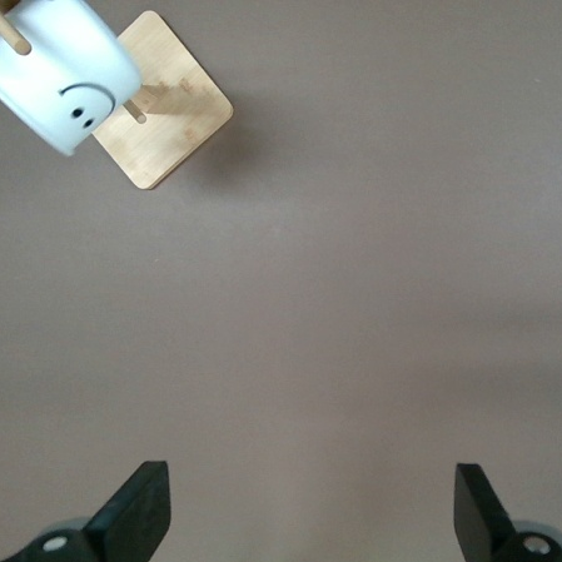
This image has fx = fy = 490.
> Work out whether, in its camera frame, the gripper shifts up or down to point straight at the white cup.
Up
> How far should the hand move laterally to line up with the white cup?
Left by 7 inches
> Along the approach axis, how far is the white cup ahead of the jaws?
About 8 inches
